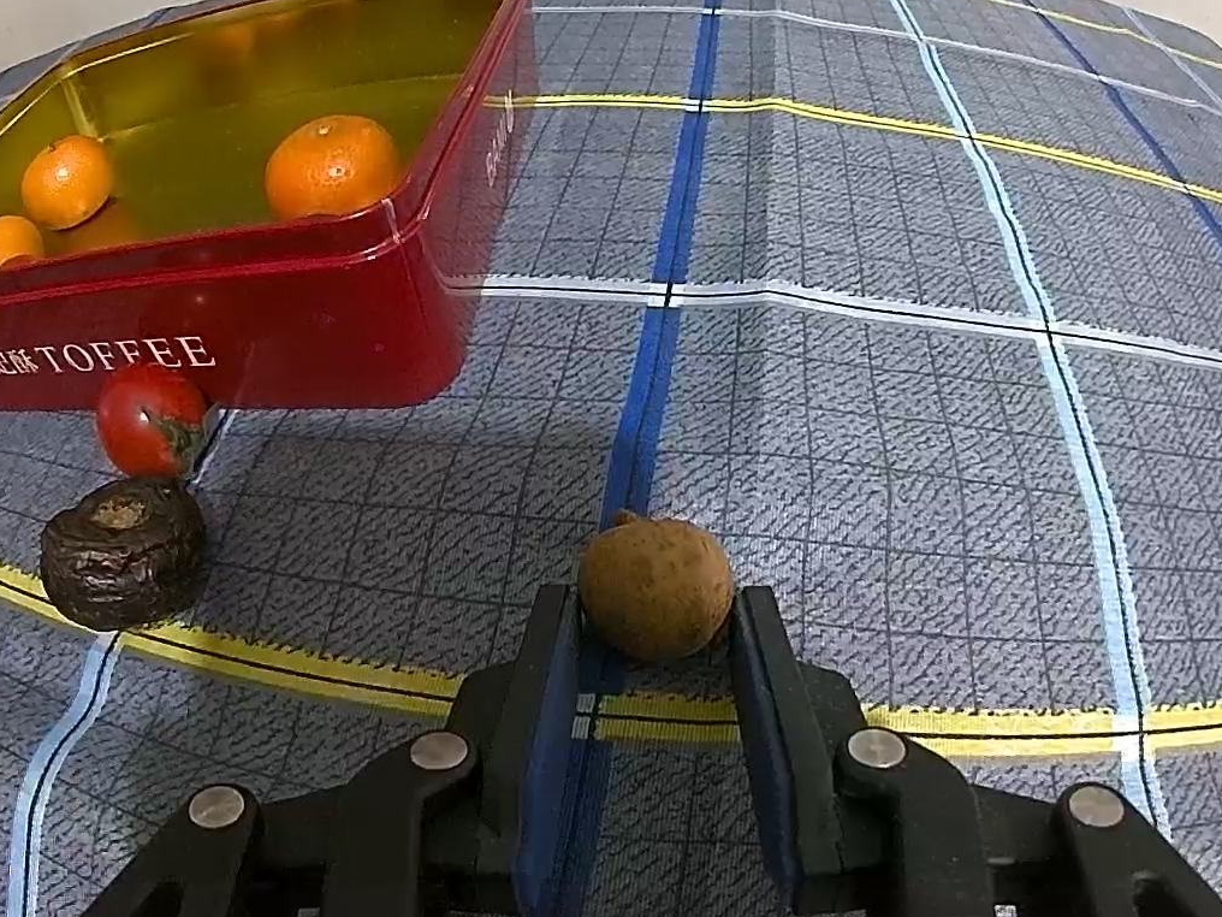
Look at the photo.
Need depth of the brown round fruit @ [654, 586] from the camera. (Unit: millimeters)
About 112 millimeters.

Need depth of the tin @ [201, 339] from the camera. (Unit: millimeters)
About 146 millimeters.

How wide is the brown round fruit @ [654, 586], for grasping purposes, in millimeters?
Something like 25 millimeters.

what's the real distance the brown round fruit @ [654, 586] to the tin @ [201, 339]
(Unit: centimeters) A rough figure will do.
12 centimeters

